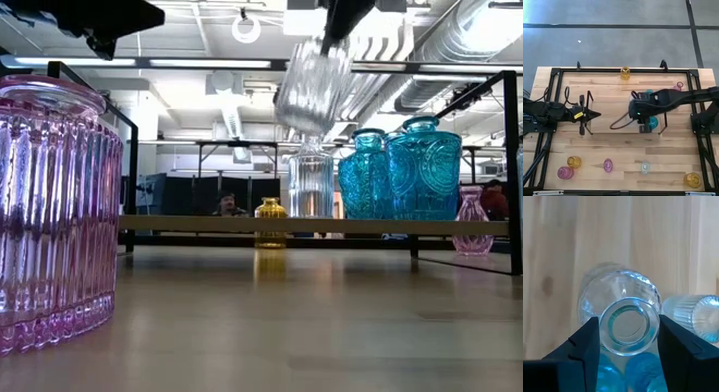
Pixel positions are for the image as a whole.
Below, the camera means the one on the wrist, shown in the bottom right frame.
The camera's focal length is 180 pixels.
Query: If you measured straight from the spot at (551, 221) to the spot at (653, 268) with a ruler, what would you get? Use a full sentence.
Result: Taking depth into account, the spot at (551, 221) and the spot at (653, 268) are 7.9 inches apart.
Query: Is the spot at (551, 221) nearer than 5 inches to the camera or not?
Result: No.
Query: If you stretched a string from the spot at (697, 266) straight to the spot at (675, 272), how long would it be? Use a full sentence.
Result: A string stretched from the spot at (697, 266) to the spot at (675, 272) would measure 3.5 inches.
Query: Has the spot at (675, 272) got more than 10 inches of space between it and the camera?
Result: Yes.
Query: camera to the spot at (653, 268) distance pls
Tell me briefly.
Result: The depth at the spot at (653, 268) is 11.8 inches.
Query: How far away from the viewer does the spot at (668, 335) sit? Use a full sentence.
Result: From where the picture was taken, the spot at (668, 335) is about 3.3 inches away.
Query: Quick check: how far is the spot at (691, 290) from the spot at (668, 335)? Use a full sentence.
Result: The distance from the spot at (691, 290) to the spot at (668, 335) is 12.1 inches.
